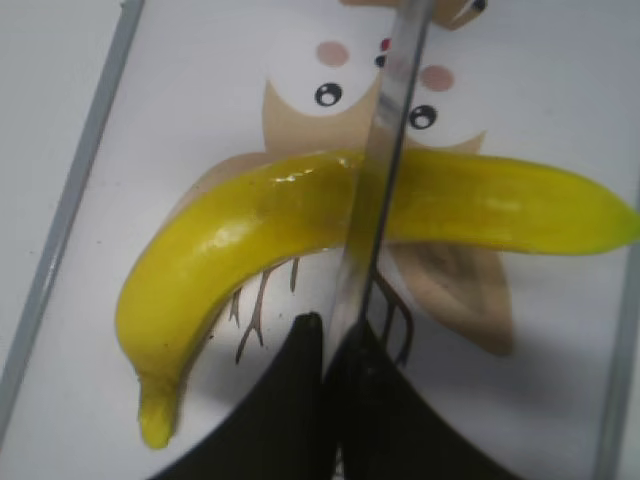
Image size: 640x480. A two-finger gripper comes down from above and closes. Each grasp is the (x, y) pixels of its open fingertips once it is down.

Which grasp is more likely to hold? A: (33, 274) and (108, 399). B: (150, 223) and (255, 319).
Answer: B

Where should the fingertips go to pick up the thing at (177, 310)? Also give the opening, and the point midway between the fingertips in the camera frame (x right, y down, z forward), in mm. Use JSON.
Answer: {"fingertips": [[156, 207], [270, 311]], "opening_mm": 57, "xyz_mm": [-40, 12, 180]}

